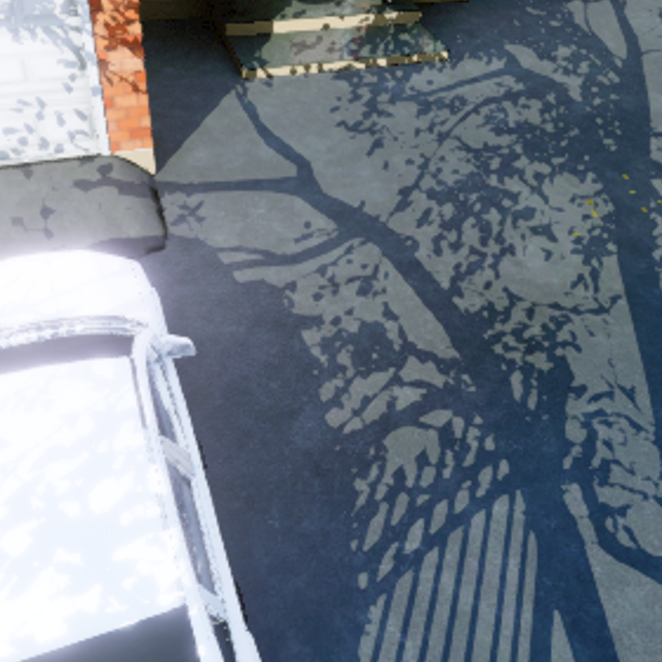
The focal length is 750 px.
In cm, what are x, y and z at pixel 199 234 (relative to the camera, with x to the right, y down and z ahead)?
(-127, -98, 738)

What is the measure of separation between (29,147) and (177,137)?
1.69m

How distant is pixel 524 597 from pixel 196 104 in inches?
264

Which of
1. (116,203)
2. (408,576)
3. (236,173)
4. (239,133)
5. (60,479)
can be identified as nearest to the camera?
(60,479)

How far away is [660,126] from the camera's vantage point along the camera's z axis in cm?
950

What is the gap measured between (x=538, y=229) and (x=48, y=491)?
222 inches

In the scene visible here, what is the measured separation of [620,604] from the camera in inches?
198

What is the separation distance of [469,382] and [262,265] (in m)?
2.25

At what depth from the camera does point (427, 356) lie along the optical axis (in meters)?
6.43

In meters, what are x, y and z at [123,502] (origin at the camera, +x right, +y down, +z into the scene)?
(-0.96, 0.78, 3.73)

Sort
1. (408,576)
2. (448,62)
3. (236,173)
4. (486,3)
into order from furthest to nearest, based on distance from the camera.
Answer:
(486,3) → (448,62) → (236,173) → (408,576)

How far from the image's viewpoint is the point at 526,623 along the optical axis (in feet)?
16.2

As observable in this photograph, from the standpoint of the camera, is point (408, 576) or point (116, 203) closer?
point (408, 576)

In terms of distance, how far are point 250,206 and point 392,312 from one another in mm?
2021

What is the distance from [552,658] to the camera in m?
4.79

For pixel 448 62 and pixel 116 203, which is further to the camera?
pixel 448 62

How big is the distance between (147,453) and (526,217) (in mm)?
5303

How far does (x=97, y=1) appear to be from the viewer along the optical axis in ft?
21.4

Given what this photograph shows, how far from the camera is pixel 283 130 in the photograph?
8.81 m

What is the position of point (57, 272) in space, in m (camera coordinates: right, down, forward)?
(-1.98, -0.46, 5.63)

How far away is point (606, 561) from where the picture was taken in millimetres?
5232

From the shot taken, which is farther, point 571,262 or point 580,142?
point 580,142

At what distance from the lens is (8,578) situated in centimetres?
348
